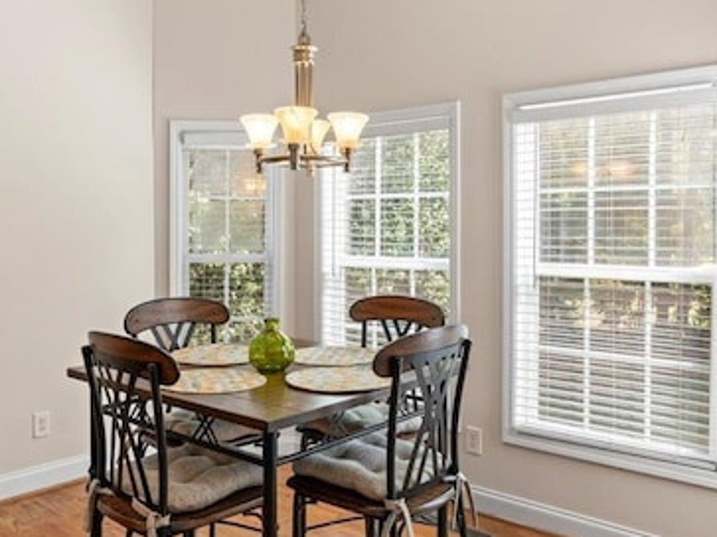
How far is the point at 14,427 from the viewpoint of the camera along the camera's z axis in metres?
3.80

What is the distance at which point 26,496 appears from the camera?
3821mm

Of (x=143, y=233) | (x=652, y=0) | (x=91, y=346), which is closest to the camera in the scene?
(x=91, y=346)

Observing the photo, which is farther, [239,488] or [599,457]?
[599,457]

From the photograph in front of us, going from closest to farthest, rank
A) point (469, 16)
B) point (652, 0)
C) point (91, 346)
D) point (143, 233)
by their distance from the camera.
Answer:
point (91, 346) < point (652, 0) < point (469, 16) < point (143, 233)

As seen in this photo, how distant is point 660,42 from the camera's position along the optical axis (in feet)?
10.1

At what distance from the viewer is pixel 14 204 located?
373 cm

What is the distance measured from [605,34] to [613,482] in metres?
1.93

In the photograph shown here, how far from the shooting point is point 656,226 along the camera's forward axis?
3.14m

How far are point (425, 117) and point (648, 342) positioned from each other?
1524mm

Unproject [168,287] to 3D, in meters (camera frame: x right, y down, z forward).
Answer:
(-1.14, 0.11, 4.37)

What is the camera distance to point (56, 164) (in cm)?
389

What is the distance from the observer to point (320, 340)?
14.4 ft

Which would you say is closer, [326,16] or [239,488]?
[239,488]

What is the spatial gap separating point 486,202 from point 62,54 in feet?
7.84

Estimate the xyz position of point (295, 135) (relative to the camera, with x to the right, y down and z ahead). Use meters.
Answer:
(-0.21, -0.45, 2.47)

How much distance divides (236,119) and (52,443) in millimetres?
2105

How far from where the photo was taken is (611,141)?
3231 mm

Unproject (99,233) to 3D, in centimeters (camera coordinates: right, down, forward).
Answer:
(-146, -20, 410)

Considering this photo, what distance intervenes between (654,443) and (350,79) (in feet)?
7.88

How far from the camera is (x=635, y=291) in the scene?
3.23 metres

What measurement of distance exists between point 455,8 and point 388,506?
249 cm

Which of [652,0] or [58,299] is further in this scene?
[58,299]
